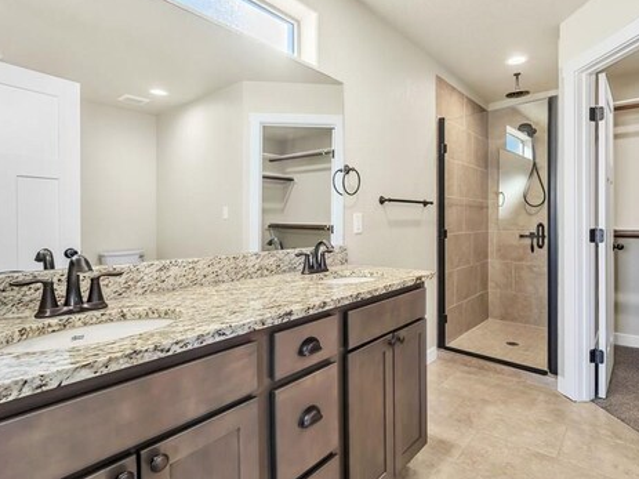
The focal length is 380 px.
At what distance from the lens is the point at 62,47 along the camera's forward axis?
4.20 ft

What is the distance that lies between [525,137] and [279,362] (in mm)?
3581

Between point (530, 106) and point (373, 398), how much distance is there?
3.27 m

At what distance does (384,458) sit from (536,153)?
332 cm

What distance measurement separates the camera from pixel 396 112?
2.72 m

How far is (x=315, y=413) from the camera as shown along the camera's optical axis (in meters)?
1.23

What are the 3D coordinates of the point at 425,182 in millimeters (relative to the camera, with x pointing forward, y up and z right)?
(3082, 472, 887)

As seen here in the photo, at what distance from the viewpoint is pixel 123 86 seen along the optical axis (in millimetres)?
1420

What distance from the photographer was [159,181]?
1521 millimetres

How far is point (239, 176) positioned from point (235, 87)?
15.8 inches

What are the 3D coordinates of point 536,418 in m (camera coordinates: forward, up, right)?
(2.15, -1.04, 1.26)

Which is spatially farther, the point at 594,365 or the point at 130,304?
the point at 594,365

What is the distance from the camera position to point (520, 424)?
211cm

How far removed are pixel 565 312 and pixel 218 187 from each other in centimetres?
226

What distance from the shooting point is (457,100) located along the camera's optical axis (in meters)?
3.56

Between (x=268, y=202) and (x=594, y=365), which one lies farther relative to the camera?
(x=594, y=365)

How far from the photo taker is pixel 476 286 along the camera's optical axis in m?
3.85

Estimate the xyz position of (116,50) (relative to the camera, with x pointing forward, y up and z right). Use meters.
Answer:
(1.40, 0.67, -0.70)

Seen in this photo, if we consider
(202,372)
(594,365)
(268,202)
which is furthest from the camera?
(594,365)

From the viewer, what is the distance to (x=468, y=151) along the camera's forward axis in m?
3.59

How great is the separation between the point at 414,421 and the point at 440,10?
2448 millimetres

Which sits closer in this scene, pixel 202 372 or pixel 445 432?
pixel 202 372

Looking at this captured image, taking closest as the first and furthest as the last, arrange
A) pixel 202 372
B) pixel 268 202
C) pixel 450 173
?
pixel 202 372
pixel 268 202
pixel 450 173
